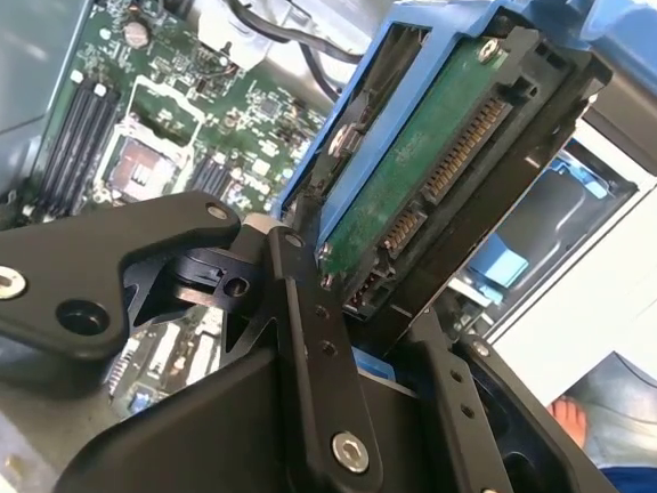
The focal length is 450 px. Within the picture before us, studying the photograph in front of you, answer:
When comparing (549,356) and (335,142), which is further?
(549,356)

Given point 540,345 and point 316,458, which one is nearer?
point 316,458

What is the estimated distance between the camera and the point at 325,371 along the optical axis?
78 mm

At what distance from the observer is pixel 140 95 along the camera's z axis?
41.3cm

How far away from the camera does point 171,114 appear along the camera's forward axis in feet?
1.383

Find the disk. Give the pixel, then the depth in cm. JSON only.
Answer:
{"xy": [438, 172], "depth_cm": 10.4}

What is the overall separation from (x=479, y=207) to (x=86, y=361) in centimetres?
8.3

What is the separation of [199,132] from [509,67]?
379 mm

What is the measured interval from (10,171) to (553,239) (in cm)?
48.1

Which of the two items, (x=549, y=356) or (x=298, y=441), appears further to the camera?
(x=549, y=356)

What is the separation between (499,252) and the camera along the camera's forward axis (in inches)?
13.71

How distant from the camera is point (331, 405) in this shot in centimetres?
7.2

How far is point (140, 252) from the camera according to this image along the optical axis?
0.083 meters

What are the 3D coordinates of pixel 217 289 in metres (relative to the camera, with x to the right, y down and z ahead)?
(-0.027, 0.011, 0.111)

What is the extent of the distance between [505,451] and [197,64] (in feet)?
1.310

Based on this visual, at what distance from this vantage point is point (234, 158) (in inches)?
17.25

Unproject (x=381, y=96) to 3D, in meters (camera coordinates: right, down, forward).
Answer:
(0.017, -0.049, 0.148)

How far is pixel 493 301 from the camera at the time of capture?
0.373 meters
